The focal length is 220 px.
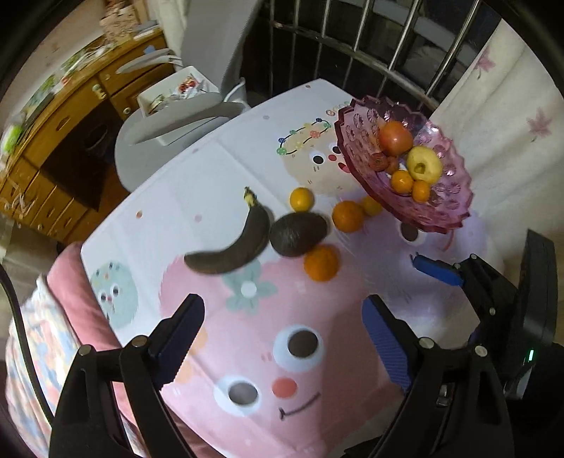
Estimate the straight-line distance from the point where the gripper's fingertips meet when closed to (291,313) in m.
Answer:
0.16

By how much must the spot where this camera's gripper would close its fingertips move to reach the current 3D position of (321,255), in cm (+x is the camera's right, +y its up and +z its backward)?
(5.0, 1.4, -13.3)

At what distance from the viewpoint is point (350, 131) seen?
12.39 inches

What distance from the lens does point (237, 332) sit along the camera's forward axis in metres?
0.27

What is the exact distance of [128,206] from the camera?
31.5cm

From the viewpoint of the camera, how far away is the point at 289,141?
360 mm

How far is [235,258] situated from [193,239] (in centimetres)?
8.2

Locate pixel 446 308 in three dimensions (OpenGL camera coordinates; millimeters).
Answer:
(287, -120, -282)

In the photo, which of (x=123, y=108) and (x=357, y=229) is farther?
(x=123, y=108)

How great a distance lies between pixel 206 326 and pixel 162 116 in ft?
1.35

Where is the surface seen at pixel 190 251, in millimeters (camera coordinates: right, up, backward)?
(-132, -18, -297)

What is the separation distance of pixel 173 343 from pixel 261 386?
0.23 m

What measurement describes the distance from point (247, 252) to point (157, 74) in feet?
3.36

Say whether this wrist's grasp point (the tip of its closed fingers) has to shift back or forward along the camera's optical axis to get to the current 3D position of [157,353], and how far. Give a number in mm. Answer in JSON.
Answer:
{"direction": "back", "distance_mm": 66}

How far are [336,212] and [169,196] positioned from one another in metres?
0.27

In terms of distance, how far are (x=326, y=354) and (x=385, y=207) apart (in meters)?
0.21

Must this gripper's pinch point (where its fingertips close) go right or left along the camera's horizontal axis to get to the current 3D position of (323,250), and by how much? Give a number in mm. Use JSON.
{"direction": "right", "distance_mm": 52}

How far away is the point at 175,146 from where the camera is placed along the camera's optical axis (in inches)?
23.06

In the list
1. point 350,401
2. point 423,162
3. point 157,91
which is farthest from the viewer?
point 157,91

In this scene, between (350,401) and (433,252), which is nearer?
(350,401)

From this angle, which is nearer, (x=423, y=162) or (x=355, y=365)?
(x=355, y=365)

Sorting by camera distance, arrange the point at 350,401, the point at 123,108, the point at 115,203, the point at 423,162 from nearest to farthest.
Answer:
the point at 350,401 < the point at 423,162 < the point at 123,108 < the point at 115,203

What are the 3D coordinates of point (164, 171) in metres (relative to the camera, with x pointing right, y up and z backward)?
(-0.209, 0.121, -0.336)

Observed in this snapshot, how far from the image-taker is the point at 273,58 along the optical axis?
64.2cm

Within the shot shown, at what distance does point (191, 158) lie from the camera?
1.130ft

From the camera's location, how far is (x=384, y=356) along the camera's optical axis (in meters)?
0.08

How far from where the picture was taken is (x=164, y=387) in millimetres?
236
